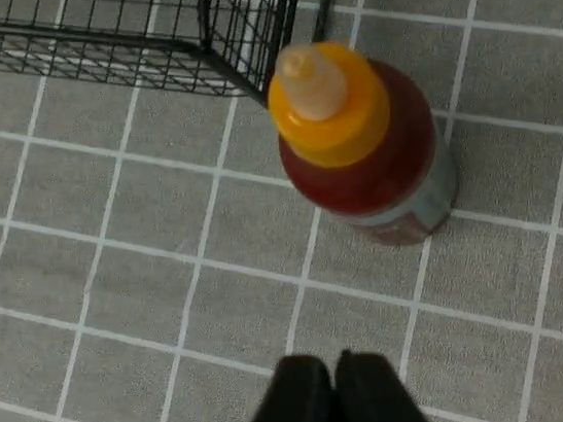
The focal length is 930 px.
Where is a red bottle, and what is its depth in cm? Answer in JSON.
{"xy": [363, 151], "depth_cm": 26.1}
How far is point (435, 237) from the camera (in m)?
0.38
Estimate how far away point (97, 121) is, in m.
0.42
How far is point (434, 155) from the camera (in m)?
0.30
